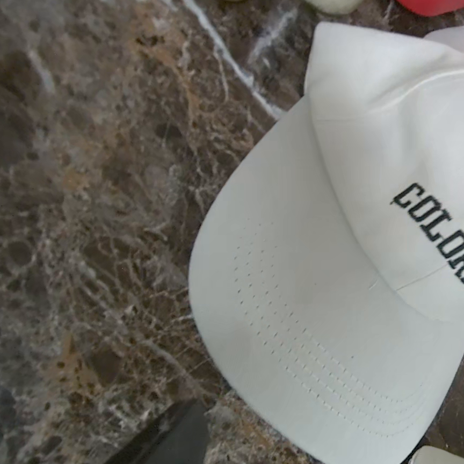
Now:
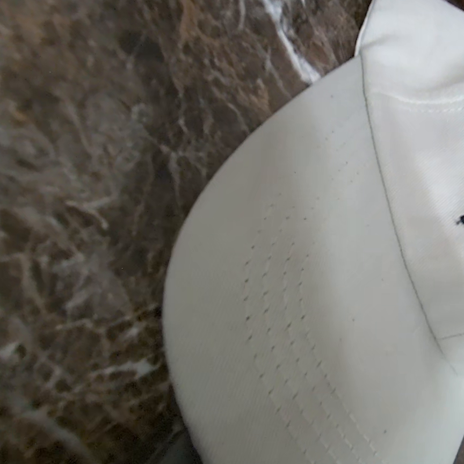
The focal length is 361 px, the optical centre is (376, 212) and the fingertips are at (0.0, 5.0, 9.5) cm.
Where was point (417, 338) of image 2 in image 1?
[377, 291]
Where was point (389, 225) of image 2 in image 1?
[339, 214]
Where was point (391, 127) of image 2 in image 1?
[331, 142]
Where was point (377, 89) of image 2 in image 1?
[318, 117]
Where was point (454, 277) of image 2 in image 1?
[390, 243]
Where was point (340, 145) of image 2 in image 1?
[295, 164]
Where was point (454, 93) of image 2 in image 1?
[384, 102]
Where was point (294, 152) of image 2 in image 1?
[261, 177]
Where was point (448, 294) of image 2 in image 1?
[388, 256]
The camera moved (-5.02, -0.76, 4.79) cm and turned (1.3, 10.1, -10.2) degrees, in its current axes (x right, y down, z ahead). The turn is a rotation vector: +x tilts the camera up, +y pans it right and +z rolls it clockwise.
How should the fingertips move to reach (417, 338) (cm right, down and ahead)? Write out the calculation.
In image 1: (377, 291)
Lens distortion: small
Without the rotation = (377, 291) rotated by (-1.3, -10.1, 10.2) degrees = (298, 294)
Shift in x = 298 - 417 = -119 px
Pixels from centre = 298 - 376 = -78 px
Depth = (focal length * move right - pixels from centre * move ahead) / shift = (361 * (-5.02) - (-78) * 4.79) / (-119) = (-1812.22 - (-373.62)) / (-119) = -1438.6 / (-119) = 12.1 cm
Right of the camera ≈ 1.4 cm
Down from the camera ≈ 3.9 cm
From the fingertips = (right, down, depth) - fingertips = (1.4, 3.9, 12.1) - (0.0, 5.0, 9.5) = (1.4, -1.1, 2.6) cm
Is that point where the fingertips would close? no
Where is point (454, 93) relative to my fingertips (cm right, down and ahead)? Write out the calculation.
In image 1: (384, 102)
Lens distortion: small
Without the rotation = (384, 102) rotated by (-1.3, -10.1, 10.2) degrees = (339, 108)
Shift in x = 339 - 454 = -115 px
Pixels from centre = 339 - 376 = -37 px
Depth = (focal length * move right - pixels from centre * move ahead) / shift = (361 * (-5.02) - (-37) * 4.79) / (-115) = (-1812.22 - (-177.23)) / (-115) = -1634.99 / (-115) = 14.2 cm
Right of the camera ≈ 3.1 cm
Down from the camera ≈ -4.4 cm
From the fingertips = (right, down, depth) - fingertips = (3.1, -4.4, 14.2) - (0.0, 5.0, 9.5) = (3.1, -9.4, 4.7) cm
Is that point where the fingertips would close? no
